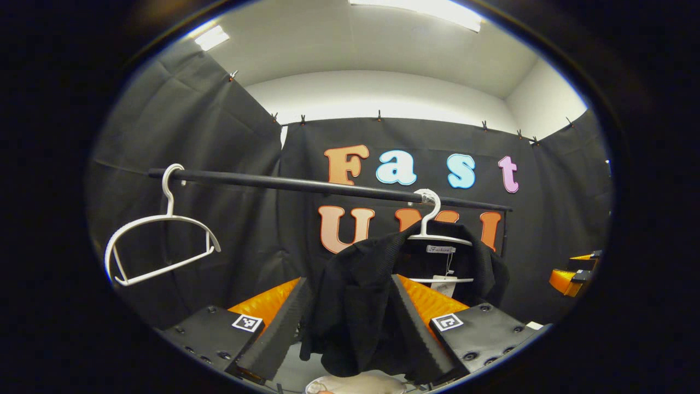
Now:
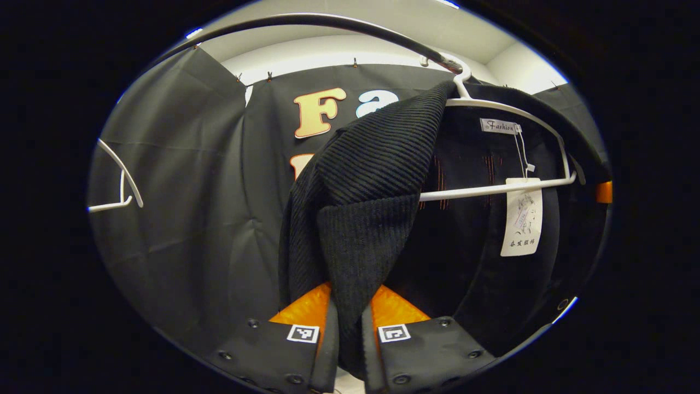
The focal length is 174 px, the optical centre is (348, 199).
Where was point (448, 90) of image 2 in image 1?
[413, 229]
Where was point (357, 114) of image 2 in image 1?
[377, 175]
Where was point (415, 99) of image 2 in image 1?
[391, 237]
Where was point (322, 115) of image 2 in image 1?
[348, 172]
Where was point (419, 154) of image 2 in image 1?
[379, 273]
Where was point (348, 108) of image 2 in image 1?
[369, 167]
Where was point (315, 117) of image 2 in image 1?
[342, 173]
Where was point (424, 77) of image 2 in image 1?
[439, 135]
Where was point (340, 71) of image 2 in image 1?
[365, 125]
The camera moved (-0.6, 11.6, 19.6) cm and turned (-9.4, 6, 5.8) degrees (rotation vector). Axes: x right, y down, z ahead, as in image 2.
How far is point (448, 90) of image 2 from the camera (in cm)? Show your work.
Same point in image 1: (413, 229)
Lens distortion: too large to triangulate
Depth ~ 10.7 cm
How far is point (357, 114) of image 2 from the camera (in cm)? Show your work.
Same point in image 1: (377, 175)
Lens distortion: too large to triangulate
Depth ~ 71.0 cm
